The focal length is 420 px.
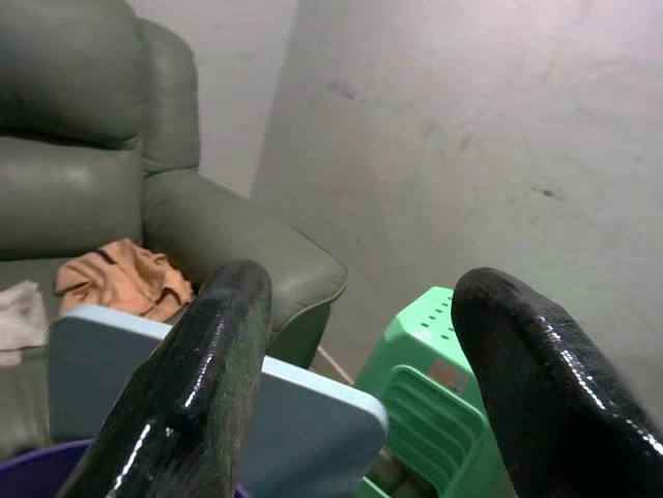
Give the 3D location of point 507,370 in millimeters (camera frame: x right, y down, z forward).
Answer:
(32, 23, 77)

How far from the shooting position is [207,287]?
8.4cm

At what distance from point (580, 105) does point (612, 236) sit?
0.265 m

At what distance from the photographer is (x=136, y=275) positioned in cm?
84.1

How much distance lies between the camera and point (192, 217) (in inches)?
36.64

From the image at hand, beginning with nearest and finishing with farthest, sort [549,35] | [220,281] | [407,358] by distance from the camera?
[220,281]
[407,358]
[549,35]

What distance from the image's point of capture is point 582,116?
2.717 feet

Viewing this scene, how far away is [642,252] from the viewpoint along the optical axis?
0.785 metres

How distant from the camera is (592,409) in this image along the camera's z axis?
0.187 ft

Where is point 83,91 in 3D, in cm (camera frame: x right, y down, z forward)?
(-52.3, -32.4, 87.2)

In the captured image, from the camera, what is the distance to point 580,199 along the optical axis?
83.6 cm

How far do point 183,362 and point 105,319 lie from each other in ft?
1.459

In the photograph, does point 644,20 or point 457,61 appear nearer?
point 644,20

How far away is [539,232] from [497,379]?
0.895 m

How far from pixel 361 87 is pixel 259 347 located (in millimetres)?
1220

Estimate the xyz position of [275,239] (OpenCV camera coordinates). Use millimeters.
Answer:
(-126, -18, 891)

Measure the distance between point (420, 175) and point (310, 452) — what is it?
77.7 cm

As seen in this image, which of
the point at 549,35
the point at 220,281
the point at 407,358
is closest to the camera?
the point at 220,281

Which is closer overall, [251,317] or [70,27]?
[251,317]

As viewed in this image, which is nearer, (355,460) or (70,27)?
(355,460)

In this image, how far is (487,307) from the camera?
3.40 inches

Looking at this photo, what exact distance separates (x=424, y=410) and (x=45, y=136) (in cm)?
92.8

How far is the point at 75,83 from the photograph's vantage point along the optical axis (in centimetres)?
85.9
